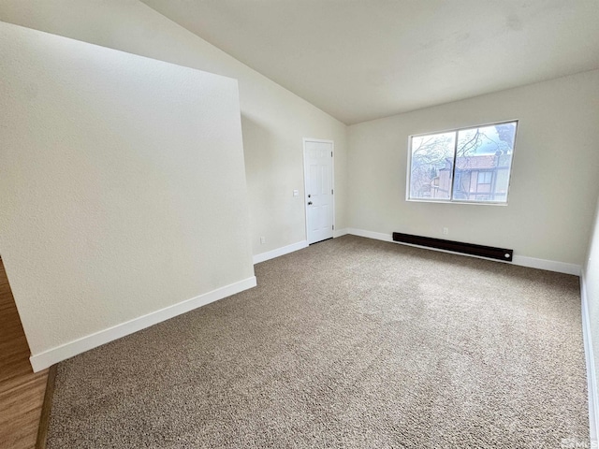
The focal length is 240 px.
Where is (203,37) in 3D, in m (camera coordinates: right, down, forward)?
(-1.34, -2.61, 3.30)

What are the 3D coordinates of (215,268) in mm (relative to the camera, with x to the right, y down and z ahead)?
(-1016, 539, 2863)

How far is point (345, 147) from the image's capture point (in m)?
5.45

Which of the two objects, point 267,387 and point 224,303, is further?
point 224,303

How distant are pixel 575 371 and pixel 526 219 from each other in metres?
2.40

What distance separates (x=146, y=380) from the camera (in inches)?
70.0

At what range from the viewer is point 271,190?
13.9 feet

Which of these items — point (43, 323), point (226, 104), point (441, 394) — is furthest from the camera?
point (226, 104)

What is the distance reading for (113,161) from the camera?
2135 millimetres

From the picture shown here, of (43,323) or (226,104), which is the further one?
(226,104)

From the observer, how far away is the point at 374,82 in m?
3.51

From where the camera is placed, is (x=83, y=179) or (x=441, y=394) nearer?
(x=441, y=394)

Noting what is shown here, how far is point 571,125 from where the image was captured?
290cm

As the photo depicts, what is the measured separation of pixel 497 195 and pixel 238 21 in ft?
14.1

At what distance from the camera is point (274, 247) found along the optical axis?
439 cm

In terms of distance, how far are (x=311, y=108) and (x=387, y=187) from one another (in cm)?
221

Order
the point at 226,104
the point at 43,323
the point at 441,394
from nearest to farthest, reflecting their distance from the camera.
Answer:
the point at 441,394
the point at 43,323
the point at 226,104

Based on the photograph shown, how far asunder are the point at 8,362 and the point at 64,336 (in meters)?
0.51

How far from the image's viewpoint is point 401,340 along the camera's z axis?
2.09 m

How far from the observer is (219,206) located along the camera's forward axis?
111 inches

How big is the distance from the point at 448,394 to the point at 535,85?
12.8 ft

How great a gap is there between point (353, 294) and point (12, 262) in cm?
312

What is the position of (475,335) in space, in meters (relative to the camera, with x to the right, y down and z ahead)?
(1.57, 0.99, 2.10)
